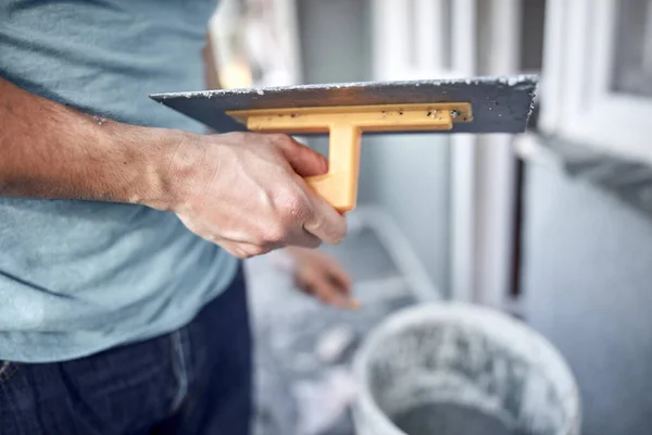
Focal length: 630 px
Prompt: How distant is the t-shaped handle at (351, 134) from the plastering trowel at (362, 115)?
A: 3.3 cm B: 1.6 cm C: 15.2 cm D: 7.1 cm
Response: B

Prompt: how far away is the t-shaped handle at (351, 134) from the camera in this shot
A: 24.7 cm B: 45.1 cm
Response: B

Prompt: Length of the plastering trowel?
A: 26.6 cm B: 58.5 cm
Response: A

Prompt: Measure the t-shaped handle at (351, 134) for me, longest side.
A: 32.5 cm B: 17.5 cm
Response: B

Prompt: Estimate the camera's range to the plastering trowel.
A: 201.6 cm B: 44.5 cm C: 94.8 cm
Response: B

